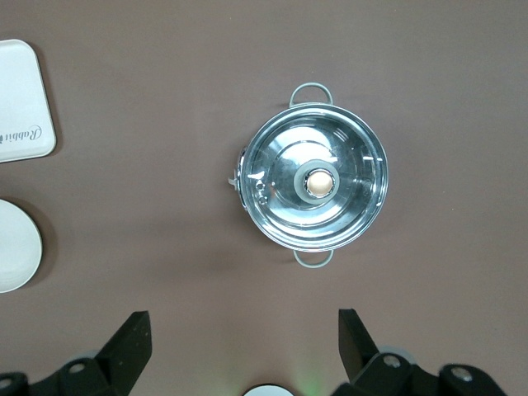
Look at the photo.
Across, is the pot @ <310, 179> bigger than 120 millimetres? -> yes
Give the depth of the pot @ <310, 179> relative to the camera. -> 474 millimetres.
